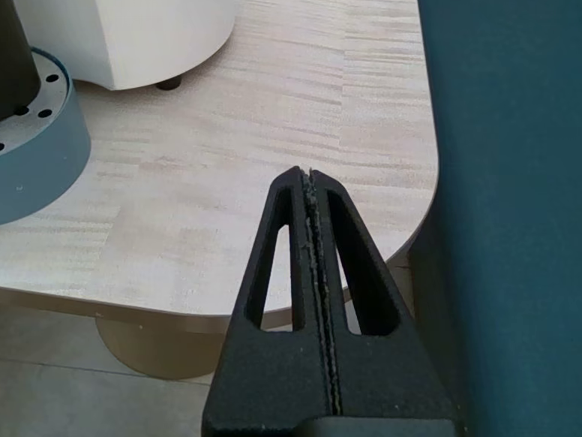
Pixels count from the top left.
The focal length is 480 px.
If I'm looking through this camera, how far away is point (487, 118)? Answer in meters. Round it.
About 0.67 m from the camera.

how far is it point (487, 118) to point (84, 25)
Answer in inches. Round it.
I get 21 in.

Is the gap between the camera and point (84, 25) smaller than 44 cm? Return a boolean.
True

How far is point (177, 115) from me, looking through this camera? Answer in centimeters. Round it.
Roughly 33 cm.

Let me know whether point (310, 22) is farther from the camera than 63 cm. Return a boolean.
False

